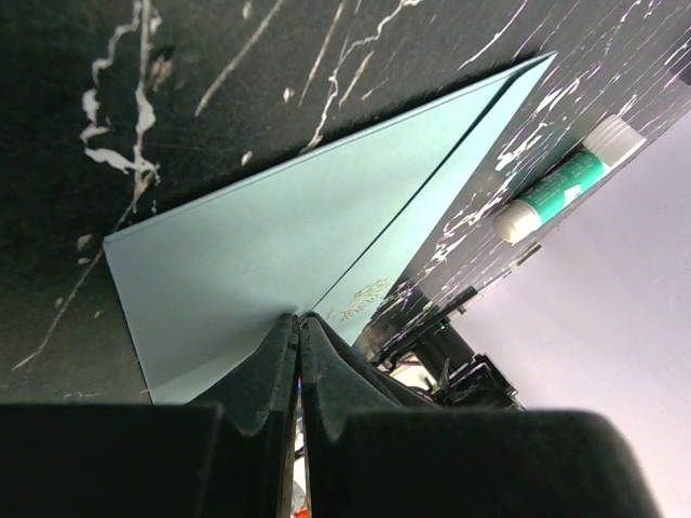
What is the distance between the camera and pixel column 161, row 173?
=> Approx. 2.3 in.
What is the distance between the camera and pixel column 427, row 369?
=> Approx. 23.9 in.
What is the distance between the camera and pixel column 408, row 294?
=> Approx. 11.5 in.
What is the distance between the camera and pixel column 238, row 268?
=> Approx. 3.7 in.
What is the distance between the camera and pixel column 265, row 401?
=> Approx. 3.0 in.
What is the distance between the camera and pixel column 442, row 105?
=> Approx. 3.8 in.
